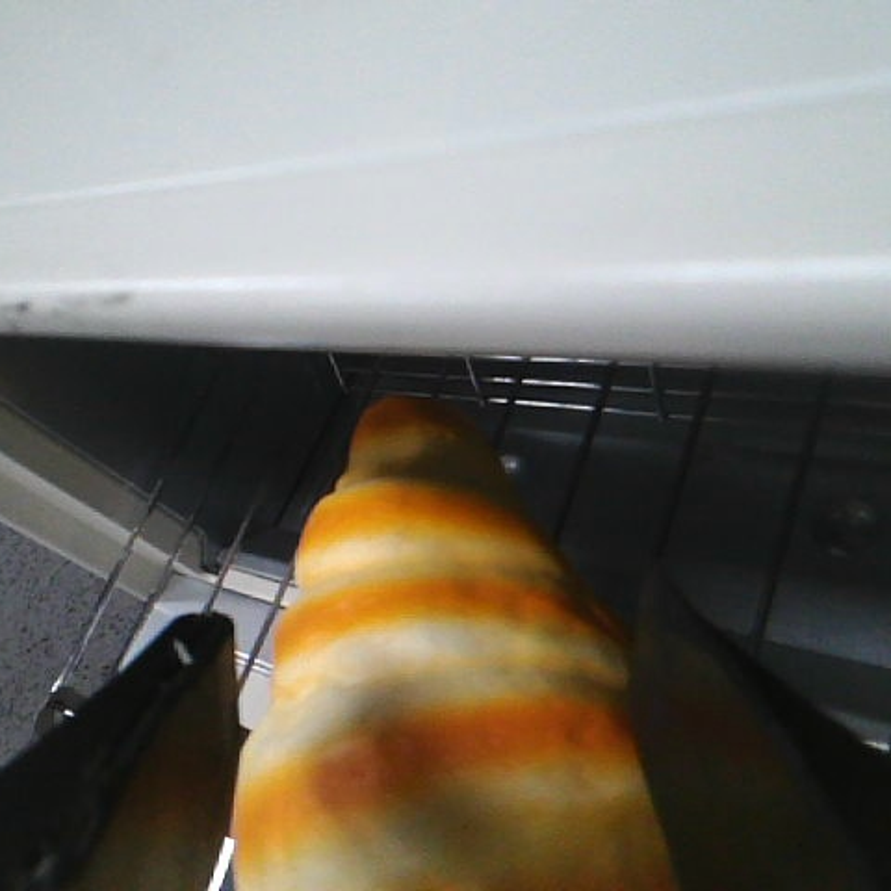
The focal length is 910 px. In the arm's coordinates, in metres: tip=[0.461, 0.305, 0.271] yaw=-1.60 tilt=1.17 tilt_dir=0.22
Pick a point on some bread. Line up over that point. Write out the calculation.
Bread: pixel (442, 743)
Where the gripper would land: (454, 692)
Offset right in the image ~ -0.002 m
Offset up in the image ~ -0.006 m
Image right, in the arm's axes = (cos(yaw), sin(yaw)) = (cos(-1.60), sin(-1.60)) = (-0.029, -1.000)
Image up, in the arm's axes = (-sin(yaw), cos(yaw)) = (1.000, -0.029)
Move = offset right * image right + offset up * image up = -0.002 * (-0.029, -1.000) + (-0.006) * (1.000, -0.029) = (-0.006, 0.002) m
New position = tip + move = (0.461, 0.305) + (-0.006, 0.002) = (0.455, 0.307) m
Distance to move = sqrt((-0.006)**2 + 0.002**2) = 0.006 m
Lined up before the move (within 0.02 m)? 0.006 < 0.02, so yes
